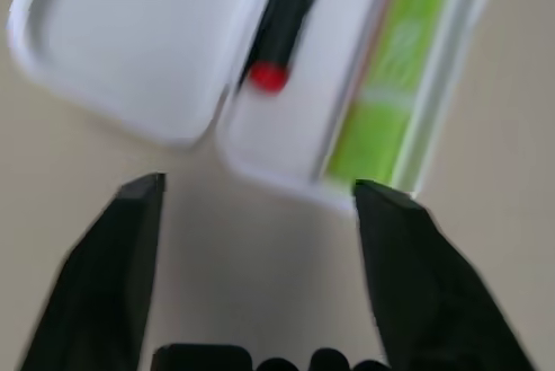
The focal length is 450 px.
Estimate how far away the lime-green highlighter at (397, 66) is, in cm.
19.2
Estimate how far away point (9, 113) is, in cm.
22.0
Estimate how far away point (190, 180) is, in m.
0.200
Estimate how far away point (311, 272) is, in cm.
18.6
